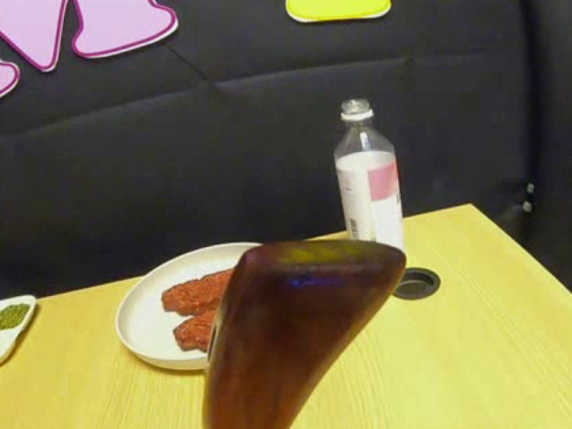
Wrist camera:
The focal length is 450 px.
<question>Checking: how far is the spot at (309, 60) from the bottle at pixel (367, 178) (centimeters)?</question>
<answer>It's about 28.0 centimeters.</answer>
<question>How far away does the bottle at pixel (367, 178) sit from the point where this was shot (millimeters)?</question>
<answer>Roughly 397 millimeters from the viewpoint.</answer>
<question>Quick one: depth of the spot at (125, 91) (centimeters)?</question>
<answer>55.4 centimeters from the camera.</answer>
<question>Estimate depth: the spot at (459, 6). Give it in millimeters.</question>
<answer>Somewhere near 576 millimeters.</answer>
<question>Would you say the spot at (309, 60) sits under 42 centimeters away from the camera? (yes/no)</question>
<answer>No</answer>
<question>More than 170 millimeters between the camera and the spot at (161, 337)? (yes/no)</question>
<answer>Yes</answer>
